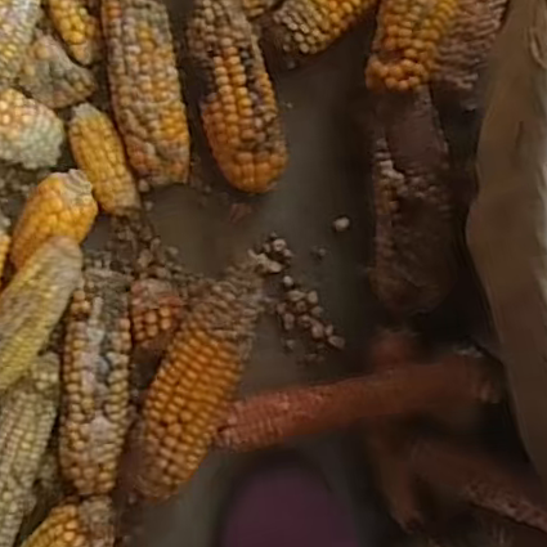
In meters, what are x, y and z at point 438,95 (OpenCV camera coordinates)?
(0.103, -0.113, 0.506)

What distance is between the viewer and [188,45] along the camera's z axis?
0.496 meters

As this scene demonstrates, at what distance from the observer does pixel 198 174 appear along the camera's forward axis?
53.2 cm

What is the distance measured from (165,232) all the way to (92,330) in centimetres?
8.4

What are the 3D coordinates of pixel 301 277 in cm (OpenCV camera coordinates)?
(1.8, 0.2, 54.8)

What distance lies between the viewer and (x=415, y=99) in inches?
19.59

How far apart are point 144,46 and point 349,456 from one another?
306 millimetres

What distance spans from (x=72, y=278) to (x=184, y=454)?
0.134m

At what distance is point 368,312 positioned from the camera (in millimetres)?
549

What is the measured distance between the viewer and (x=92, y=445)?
1.707ft

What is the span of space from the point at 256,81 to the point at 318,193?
0.091 meters

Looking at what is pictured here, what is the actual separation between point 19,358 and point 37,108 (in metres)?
0.166

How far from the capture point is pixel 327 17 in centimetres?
49.1

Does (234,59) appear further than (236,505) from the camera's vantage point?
No

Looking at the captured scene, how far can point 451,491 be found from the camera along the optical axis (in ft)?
1.767

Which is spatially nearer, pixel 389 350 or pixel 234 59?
pixel 234 59

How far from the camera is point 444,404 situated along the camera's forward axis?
0.509 m

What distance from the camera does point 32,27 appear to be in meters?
0.488

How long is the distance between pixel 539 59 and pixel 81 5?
1.035 ft

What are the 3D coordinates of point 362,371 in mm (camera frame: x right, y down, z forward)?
(57, 64, 552)
